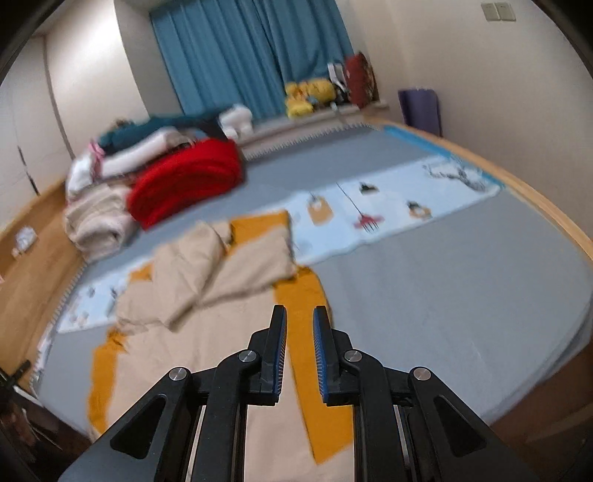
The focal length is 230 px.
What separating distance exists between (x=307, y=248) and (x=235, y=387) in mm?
456

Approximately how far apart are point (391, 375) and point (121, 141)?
55.43 inches

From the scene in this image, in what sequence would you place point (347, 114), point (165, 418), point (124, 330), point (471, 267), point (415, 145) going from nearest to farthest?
point (165, 418) < point (471, 267) < point (124, 330) < point (415, 145) < point (347, 114)

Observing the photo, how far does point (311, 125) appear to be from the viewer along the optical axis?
1265 millimetres

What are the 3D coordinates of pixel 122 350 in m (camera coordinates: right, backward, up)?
(-0.417, -0.389, -0.237)

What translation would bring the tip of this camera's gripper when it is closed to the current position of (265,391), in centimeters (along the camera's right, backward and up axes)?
(-1.2, 6.1, -1.2)

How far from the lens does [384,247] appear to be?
0.442 metres

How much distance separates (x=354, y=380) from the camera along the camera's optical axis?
0.218 ft

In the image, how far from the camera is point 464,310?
280 mm

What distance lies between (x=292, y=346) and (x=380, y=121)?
4.257 feet

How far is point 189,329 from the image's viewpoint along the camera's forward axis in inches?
16.01

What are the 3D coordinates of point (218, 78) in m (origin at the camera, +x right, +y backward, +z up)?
(-0.683, -1.473, 1.496)

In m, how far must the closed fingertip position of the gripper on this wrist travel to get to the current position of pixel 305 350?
0.211

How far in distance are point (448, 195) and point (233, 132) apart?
125.7 centimetres

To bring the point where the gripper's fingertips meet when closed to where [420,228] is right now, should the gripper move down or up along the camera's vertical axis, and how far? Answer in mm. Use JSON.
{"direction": "up", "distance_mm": 87}

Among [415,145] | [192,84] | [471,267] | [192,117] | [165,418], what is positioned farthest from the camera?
[192,84]

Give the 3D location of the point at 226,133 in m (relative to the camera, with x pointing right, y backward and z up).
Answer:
(-0.442, -1.243, 0.738)

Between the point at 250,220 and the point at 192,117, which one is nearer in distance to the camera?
the point at 250,220

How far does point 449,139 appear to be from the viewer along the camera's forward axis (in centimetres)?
99.5

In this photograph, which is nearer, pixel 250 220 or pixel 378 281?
pixel 378 281

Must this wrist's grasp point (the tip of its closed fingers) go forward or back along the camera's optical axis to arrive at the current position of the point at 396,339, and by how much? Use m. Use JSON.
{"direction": "forward", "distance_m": 0.164}

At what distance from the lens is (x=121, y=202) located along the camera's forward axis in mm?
885

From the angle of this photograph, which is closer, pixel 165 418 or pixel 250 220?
pixel 165 418

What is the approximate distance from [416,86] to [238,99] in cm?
143.5

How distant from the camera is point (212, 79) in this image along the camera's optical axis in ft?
4.817

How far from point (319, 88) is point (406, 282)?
1.345 m

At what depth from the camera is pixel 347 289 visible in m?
0.394
